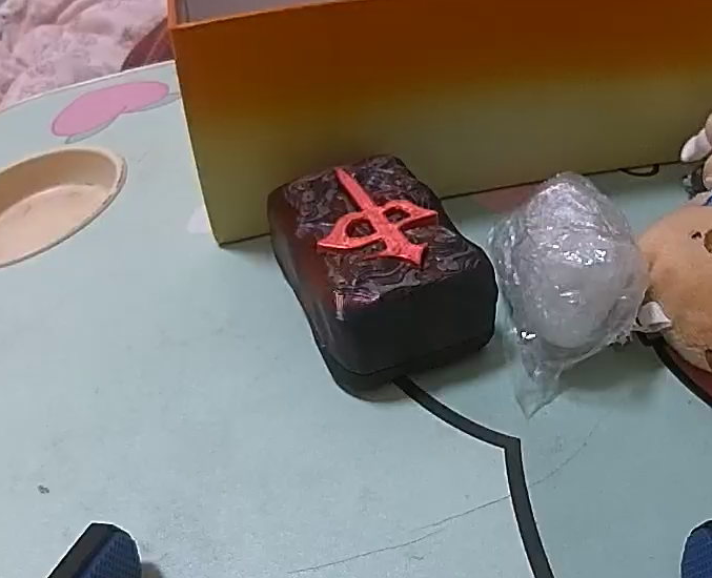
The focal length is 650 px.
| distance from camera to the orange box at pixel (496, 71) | 17.5 centimetres |
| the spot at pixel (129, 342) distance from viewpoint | 16.0 centimetres |
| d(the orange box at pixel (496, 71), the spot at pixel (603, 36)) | 3.4 centimetres |
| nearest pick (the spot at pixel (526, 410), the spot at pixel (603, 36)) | the spot at pixel (526, 410) |
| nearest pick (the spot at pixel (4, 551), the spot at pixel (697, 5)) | the spot at pixel (4, 551) |
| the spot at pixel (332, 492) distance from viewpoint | 12.3 centimetres |
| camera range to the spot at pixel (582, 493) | 11.8 centimetres |
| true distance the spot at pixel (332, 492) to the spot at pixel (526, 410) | 4.5 centimetres |
